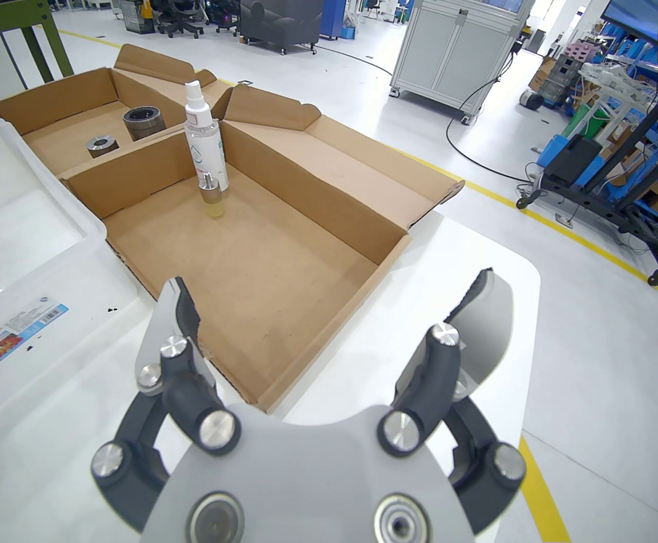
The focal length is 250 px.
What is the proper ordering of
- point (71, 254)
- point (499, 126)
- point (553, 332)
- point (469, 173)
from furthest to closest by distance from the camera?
point (499, 126) > point (469, 173) > point (553, 332) > point (71, 254)

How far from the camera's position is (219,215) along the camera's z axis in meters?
0.333

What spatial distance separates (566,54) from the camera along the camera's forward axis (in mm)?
3174

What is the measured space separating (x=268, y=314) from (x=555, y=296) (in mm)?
1526

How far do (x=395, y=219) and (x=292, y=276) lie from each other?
0.445 feet

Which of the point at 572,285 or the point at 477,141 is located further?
the point at 477,141

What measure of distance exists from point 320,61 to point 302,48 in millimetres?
729

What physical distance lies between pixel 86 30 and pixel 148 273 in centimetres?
550.5

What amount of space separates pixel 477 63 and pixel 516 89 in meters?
2.914

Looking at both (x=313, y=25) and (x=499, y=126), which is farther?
(x=313, y=25)

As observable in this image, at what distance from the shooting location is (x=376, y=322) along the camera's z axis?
10.80 inches

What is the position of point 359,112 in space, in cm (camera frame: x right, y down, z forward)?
(34.7, -137.3, 222.2)

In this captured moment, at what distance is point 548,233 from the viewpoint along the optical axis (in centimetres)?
148.4

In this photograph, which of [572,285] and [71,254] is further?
[572,285]

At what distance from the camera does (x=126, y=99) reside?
470mm

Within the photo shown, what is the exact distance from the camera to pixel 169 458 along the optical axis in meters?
0.178

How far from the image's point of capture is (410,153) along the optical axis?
6.061 feet

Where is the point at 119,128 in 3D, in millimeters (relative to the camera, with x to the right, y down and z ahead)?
(-374, -247, 432)

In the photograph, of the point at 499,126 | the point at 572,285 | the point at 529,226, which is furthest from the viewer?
the point at 499,126

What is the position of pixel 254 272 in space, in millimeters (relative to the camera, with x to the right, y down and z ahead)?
(-80, 12, 289)

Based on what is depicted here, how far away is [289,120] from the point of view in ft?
1.535

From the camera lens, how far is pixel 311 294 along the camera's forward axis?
28.2cm

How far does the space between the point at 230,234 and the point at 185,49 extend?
385.0 centimetres
